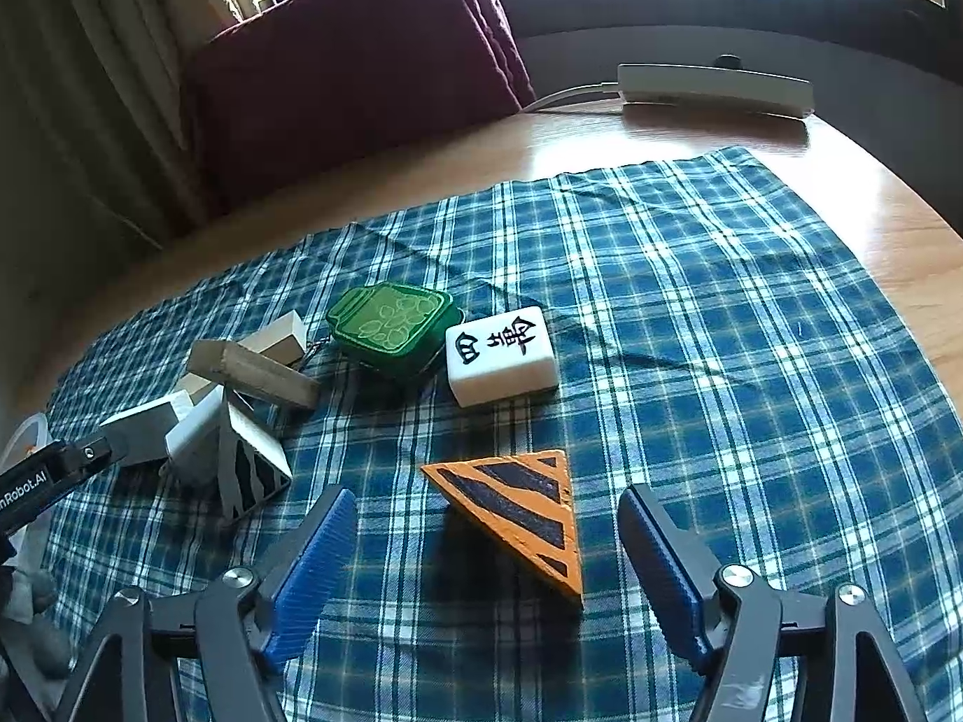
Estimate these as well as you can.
* **more distant of the white power strip / the green jar-shaped charm:** the white power strip
* **closer to viewer the dark red cushion vs the white mahjong tile:** the white mahjong tile
* **point-to-point distance the white mahjong tile located at (499,355)–the green jar-shaped charm located at (394,327):** 5.0 cm
